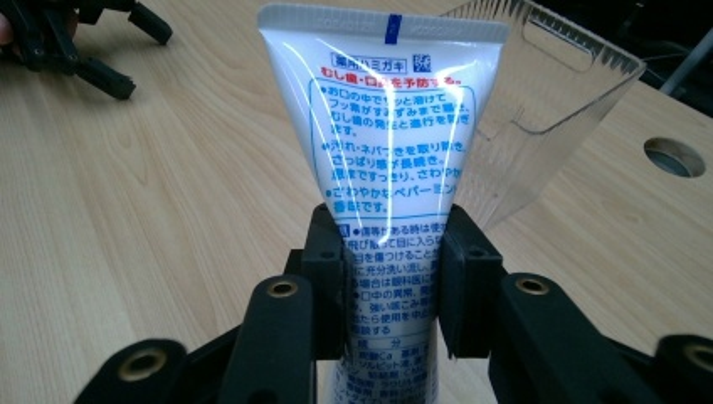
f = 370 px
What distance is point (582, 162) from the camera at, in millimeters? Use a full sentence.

From the viewpoint of this photo, point (582, 162) is 318 mm away.

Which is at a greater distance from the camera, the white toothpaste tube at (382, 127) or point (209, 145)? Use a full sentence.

Ranking the white toothpaste tube at (382, 127) and point (209, 145) by depth, the farther comes out as point (209, 145).

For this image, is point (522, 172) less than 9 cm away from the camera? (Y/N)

N

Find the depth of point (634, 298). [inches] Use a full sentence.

In this image, the depth of point (634, 298) is roughly 9.6 in.

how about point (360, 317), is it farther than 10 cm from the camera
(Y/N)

N

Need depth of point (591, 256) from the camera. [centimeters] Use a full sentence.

Point (591, 256) lies at roughly 26.3 cm from the camera.

